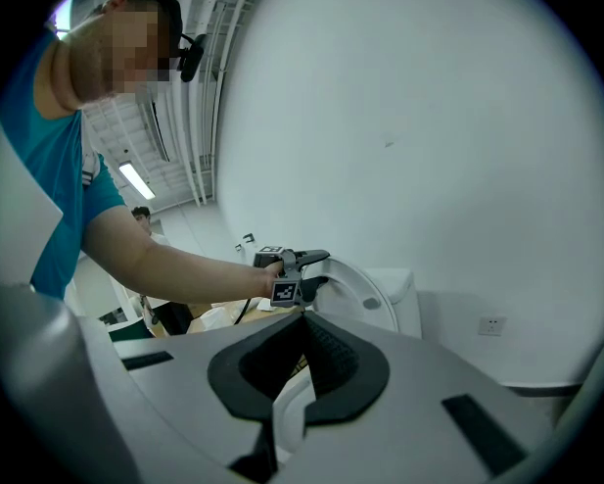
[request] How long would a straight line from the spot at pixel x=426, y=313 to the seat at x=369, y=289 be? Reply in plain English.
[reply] Just about 32.7 centimetres.
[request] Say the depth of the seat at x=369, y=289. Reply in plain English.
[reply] Close to 30.0 centimetres.
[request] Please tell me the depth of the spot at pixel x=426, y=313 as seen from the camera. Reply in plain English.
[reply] Close to 39.3 centimetres.
